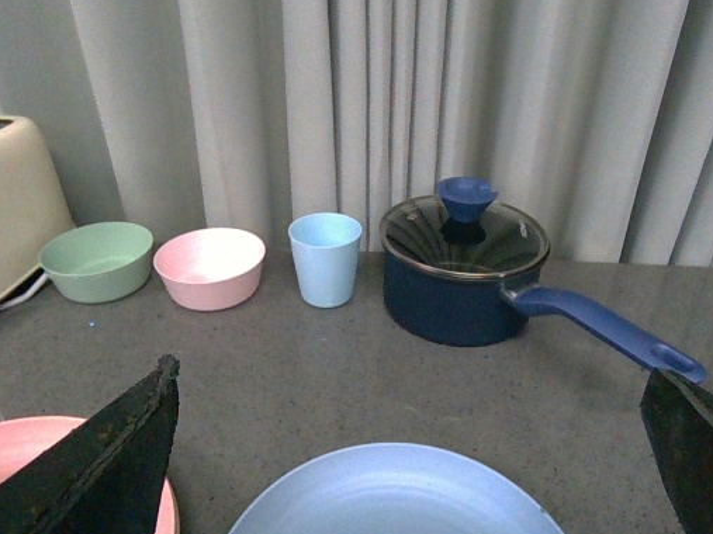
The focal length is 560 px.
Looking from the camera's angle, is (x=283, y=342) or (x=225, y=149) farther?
(x=225, y=149)

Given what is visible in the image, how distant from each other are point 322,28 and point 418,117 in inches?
5.22

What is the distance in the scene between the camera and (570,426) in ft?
1.472

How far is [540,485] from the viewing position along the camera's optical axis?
0.404 metres

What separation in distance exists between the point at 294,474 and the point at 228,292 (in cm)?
23.9

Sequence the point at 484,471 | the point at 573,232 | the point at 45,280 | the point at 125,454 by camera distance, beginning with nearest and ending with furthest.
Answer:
the point at 125,454 → the point at 484,471 → the point at 45,280 → the point at 573,232

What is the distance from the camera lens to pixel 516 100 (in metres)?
0.595

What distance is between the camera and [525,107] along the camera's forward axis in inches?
23.24

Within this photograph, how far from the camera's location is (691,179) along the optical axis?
23.68 inches

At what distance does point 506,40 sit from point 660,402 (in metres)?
0.559

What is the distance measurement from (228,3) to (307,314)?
0.321 meters

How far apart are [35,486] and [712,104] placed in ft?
2.132

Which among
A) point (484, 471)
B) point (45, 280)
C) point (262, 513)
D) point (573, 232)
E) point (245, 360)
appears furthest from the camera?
point (573, 232)

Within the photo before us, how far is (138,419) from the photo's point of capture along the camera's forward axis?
3.28 inches

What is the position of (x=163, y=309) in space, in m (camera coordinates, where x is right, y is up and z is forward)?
(-0.199, -0.044, 0.581)

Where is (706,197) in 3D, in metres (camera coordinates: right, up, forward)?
(0.392, 0.078, 0.617)

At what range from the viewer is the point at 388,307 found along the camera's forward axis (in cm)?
56.9

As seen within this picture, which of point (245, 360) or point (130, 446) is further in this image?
point (245, 360)

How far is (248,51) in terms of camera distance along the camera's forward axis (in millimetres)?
587

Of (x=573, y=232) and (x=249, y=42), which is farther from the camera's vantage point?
(x=573, y=232)

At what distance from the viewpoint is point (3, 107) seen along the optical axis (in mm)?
618

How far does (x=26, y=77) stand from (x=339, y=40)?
35.9 centimetres

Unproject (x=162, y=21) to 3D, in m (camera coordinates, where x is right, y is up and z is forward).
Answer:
(-0.209, 0.265, 0.598)
